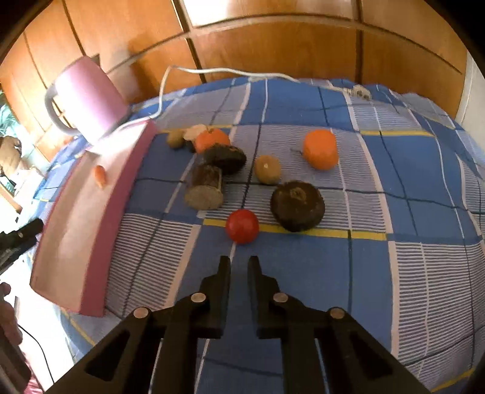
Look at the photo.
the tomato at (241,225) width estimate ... 2.4 cm
